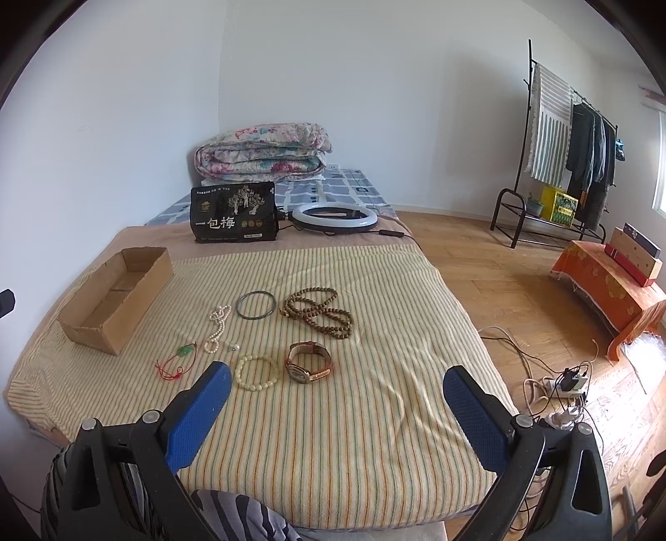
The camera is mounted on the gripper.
| which farther the empty cardboard box at column 118, row 291 vs the wristwatch at column 310, row 362 | The empty cardboard box. |
| the green pendant at column 185, row 349 camera range | 32.9 cm. |
| depth to the folded quilt at column 262, row 151 | 116.9 cm. |
